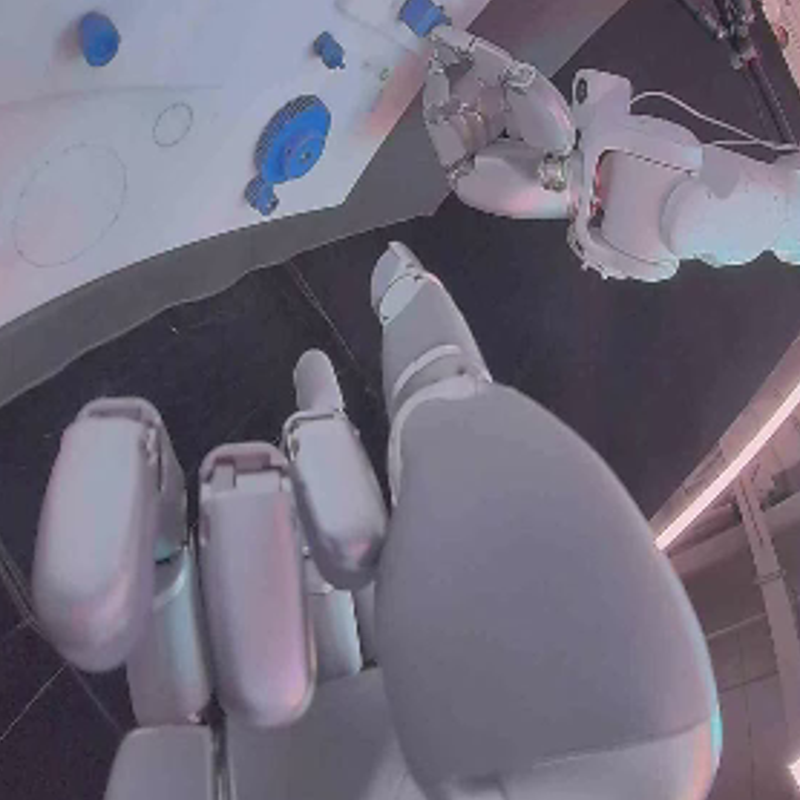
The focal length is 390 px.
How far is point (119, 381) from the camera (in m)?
0.585
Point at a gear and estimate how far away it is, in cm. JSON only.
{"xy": [292, 136], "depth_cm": 22.5}
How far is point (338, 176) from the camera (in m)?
0.356
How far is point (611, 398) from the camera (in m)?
1.119
